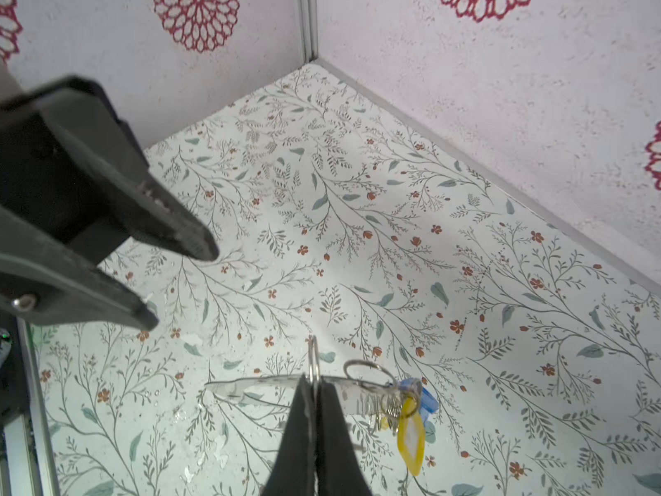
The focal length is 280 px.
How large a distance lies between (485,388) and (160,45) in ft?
2.473

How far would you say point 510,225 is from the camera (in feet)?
1.465

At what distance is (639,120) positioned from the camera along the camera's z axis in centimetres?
34.9

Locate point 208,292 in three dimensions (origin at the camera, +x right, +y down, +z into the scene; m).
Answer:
(-0.180, 0.061, 0.402)

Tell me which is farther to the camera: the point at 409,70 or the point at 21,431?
the point at 409,70

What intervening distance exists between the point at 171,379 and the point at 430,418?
31.9 centimetres

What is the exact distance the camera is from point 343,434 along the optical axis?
0.235 feet

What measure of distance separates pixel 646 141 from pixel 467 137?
229 millimetres

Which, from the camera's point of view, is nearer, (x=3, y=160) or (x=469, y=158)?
(x=3, y=160)

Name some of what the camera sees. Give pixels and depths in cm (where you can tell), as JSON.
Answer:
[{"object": "floral-patterned table", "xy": [394, 215], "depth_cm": 46.0}, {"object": "thin dark-grey metal keyring", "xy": [393, 378]}, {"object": "keys", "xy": [405, 412]}]

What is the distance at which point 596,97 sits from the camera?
1.198ft

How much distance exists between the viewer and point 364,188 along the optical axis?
0.488 metres

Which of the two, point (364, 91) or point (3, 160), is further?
point (364, 91)

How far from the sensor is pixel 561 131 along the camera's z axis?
1.363 feet

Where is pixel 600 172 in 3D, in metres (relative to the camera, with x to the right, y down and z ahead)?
(0.379, -0.100, 0.407)

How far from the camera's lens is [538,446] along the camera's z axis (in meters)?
0.315

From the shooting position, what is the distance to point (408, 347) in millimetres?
363

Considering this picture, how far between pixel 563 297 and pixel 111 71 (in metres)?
0.817
